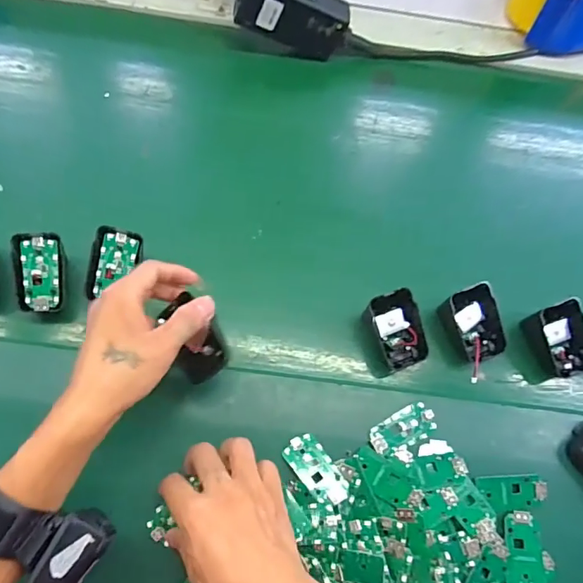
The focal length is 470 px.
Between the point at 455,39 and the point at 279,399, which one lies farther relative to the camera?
the point at 455,39

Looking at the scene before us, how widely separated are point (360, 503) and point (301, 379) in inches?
4.63

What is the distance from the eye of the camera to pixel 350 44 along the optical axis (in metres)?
0.565

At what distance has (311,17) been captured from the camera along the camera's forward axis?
0.539 meters

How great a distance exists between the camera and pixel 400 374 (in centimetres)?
45.5

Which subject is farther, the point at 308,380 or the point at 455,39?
the point at 455,39

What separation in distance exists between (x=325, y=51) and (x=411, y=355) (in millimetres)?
352

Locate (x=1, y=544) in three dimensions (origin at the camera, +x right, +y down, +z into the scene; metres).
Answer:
(-0.180, 0.156, 0.252)

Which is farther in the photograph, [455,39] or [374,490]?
[455,39]

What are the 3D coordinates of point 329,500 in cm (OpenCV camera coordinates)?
(3.0, 17.5, 36.8)

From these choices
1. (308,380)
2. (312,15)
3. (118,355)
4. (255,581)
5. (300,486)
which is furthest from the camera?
(312,15)

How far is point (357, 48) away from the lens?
0.571 m

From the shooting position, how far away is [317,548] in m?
0.348

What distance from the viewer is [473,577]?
0.371 meters

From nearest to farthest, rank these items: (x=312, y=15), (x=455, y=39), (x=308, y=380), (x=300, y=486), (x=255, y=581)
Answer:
1. (x=255, y=581)
2. (x=300, y=486)
3. (x=308, y=380)
4. (x=312, y=15)
5. (x=455, y=39)

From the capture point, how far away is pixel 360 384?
0.431 metres

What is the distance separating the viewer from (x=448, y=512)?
380 millimetres

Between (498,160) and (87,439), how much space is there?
21.08 inches

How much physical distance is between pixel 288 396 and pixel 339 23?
0.400 meters

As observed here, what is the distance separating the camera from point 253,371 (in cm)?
41.1

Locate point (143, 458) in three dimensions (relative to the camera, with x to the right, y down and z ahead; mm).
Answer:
(-135, 153, 392)

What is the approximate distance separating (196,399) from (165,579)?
156 millimetres
